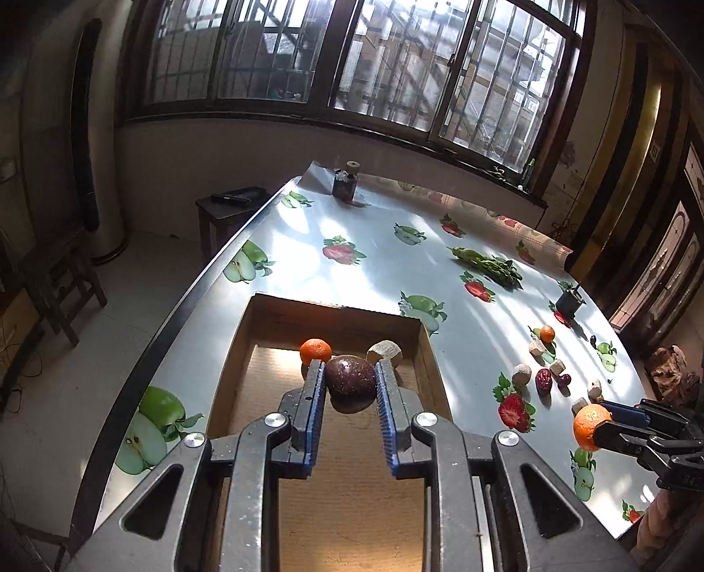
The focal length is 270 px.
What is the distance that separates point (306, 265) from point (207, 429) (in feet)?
0.941

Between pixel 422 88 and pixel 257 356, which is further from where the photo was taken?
pixel 422 88

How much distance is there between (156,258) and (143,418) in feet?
5.327

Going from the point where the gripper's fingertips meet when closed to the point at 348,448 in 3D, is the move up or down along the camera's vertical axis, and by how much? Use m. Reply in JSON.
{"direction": "down", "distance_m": 0.102}

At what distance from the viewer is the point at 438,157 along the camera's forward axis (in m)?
1.147

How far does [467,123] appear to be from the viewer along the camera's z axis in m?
1.121

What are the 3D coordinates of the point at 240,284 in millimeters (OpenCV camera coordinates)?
(-142, -15, 325)

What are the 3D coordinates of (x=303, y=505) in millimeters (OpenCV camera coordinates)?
(-38, 168, 167)

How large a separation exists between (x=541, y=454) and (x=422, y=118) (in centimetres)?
146.5

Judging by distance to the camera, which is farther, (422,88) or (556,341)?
(422,88)

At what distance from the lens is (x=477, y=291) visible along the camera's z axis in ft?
1.543

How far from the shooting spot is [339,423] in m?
0.234

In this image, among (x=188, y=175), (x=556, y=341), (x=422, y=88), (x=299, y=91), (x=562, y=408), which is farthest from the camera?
(x=188, y=175)

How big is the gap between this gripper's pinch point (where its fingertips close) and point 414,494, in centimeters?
16.6

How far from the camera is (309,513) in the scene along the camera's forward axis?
16.4 centimetres

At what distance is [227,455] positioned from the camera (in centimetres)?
6.3

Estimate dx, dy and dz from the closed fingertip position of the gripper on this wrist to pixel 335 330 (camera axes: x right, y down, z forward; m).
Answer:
(-0.018, 0.005, 0.185)

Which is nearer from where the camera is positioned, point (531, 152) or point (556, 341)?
point (556, 341)

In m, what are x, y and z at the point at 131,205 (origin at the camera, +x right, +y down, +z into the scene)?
(-1.517, -0.627, 1.329)

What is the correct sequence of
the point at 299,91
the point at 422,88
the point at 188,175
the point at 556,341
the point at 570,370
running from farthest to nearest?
the point at 188,175, the point at 299,91, the point at 422,88, the point at 556,341, the point at 570,370

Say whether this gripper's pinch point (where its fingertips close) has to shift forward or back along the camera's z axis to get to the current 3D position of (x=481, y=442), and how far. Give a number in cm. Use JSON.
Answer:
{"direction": "back", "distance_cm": 6.3}

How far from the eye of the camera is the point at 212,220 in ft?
3.235

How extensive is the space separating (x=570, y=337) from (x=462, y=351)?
0.341 m

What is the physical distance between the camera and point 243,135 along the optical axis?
1.118 meters

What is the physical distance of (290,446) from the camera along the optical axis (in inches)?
2.83

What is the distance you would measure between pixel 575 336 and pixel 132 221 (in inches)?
93.67

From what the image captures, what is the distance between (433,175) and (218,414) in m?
1.340
